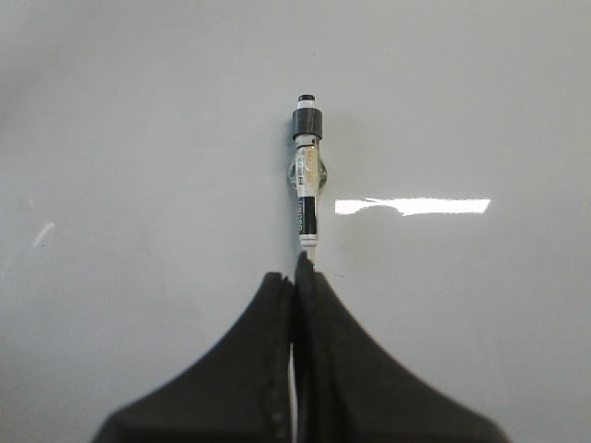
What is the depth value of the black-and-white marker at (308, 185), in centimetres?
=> 34.0
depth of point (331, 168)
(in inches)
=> 14.4
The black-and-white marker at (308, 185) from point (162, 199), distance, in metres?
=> 0.121
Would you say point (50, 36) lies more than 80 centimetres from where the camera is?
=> Nope.
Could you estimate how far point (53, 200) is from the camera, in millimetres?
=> 369
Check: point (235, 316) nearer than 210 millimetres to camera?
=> Nope.
